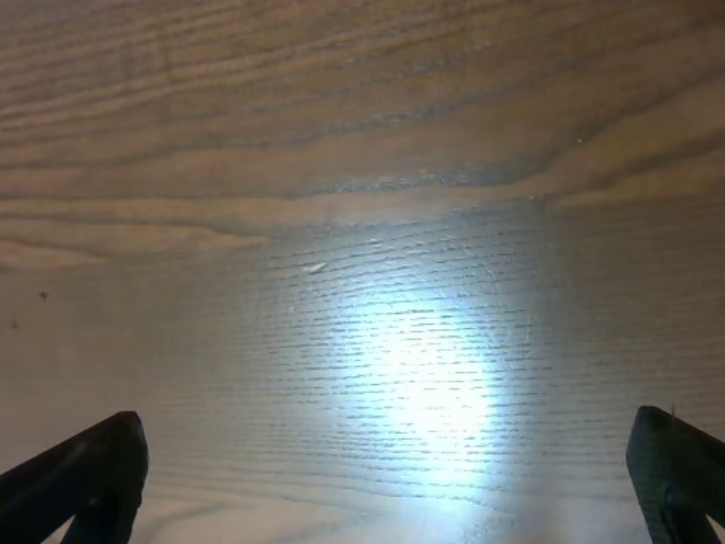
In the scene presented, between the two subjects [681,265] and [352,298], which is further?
[352,298]

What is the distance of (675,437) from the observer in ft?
0.259

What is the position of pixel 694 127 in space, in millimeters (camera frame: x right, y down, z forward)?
(132, -57, 188)

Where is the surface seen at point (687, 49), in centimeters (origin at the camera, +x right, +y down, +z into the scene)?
(12.4, -8.5, 17.9)

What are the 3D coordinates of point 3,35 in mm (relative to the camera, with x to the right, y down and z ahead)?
(-181, -120, 254)

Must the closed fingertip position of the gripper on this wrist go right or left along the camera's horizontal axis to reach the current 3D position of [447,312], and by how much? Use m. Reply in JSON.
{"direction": "right", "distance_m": 0.039}

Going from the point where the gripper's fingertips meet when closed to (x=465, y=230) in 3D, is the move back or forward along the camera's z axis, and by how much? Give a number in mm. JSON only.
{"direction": "forward", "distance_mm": 132}

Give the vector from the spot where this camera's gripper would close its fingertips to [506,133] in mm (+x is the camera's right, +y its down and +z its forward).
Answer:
(58, -94, 112)

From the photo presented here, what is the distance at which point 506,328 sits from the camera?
9.38 inches

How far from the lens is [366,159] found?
0.227m

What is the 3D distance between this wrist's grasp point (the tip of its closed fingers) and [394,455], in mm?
203

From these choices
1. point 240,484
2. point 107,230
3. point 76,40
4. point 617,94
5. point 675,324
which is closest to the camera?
point 617,94

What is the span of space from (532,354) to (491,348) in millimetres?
20

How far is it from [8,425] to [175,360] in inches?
6.64

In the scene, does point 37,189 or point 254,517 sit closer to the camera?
point 37,189

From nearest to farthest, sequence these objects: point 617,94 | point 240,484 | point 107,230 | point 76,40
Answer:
point 617,94 → point 76,40 → point 107,230 → point 240,484

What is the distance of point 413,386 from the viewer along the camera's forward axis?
0.264m

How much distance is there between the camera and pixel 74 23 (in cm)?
24.1

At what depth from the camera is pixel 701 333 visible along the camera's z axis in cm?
21.4

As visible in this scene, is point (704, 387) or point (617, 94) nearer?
point (617, 94)

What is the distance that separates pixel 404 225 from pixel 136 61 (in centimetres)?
15.2

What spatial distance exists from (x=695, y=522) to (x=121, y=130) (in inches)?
10.88

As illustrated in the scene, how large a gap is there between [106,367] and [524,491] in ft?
0.873

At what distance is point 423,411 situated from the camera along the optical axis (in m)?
0.268

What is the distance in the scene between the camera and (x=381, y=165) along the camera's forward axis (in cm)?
22.6

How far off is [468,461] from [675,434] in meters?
0.208

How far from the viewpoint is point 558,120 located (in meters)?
0.200
